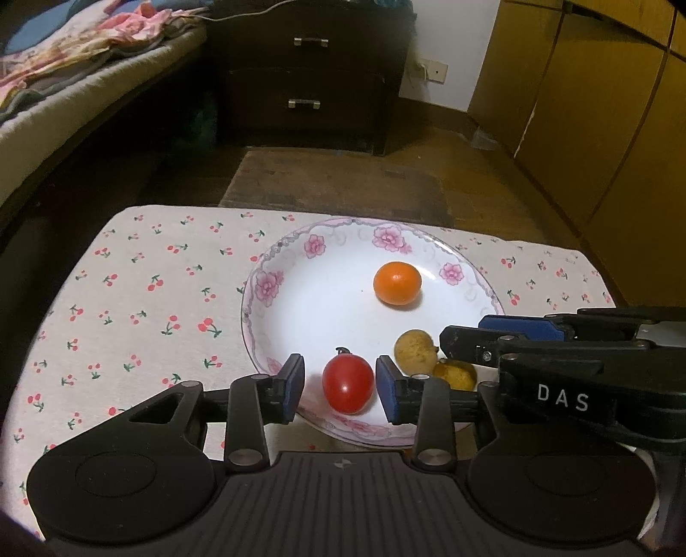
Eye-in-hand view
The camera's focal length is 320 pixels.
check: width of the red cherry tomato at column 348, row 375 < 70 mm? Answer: yes
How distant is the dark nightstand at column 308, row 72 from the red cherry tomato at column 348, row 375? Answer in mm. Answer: About 882 mm.
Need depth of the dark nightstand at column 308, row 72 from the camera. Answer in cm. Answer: It's roughly 75.1 cm from the lens.
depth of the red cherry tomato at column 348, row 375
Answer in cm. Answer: 17.2 cm.
